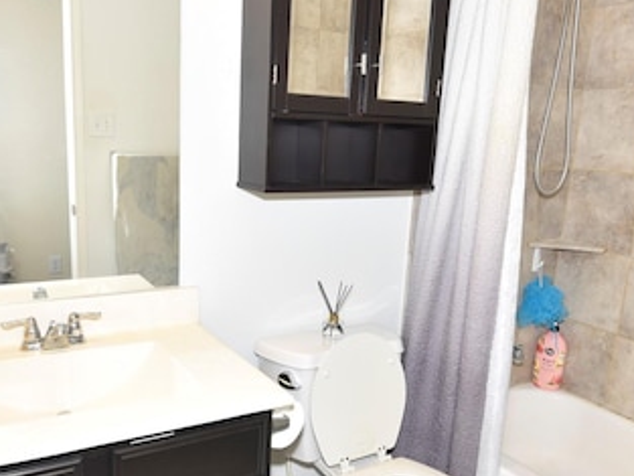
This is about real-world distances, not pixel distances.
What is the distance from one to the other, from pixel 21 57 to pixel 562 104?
191 centimetres

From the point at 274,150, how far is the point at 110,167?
1.53 feet

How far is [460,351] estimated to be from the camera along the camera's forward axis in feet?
6.52

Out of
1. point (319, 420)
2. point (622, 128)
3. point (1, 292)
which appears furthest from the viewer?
point (622, 128)

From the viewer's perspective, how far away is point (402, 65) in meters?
1.90

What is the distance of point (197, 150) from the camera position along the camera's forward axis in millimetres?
1758

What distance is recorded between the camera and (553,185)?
8.15ft

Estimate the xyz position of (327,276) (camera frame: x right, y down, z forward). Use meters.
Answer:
(0.03, 0.13, 2.08)

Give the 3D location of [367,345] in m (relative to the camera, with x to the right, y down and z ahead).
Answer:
(0.16, 0.34, 1.94)

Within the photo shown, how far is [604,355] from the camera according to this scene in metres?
2.40

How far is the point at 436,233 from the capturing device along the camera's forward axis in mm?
2069

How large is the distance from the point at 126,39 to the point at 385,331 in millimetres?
1246

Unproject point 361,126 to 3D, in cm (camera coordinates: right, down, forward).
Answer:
(13, -35, 196)

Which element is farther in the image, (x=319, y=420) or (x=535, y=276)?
(x=535, y=276)

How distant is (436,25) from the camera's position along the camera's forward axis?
1.93 meters

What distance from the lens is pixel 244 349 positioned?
6.39ft

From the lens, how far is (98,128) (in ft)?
5.20

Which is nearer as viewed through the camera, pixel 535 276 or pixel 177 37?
pixel 177 37

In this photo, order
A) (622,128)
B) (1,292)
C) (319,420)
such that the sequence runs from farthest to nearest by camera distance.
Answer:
(622,128) > (319,420) > (1,292)

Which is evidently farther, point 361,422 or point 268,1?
point 361,422

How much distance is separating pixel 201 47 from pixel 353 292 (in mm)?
966

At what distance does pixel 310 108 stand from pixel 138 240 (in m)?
0.62

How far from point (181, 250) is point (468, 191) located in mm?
923
